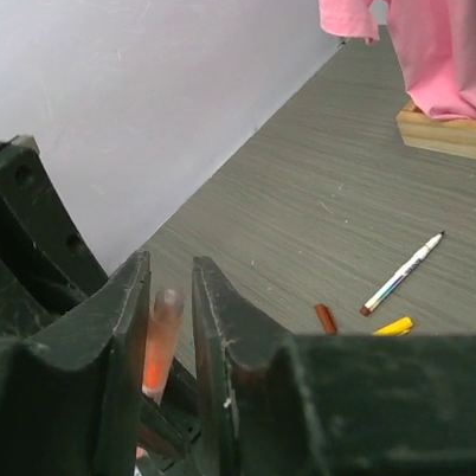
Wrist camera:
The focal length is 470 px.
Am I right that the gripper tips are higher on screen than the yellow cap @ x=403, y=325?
yes

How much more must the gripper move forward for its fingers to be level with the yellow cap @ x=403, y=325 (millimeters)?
132

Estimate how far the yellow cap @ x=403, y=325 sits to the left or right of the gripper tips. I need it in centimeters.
right: 23

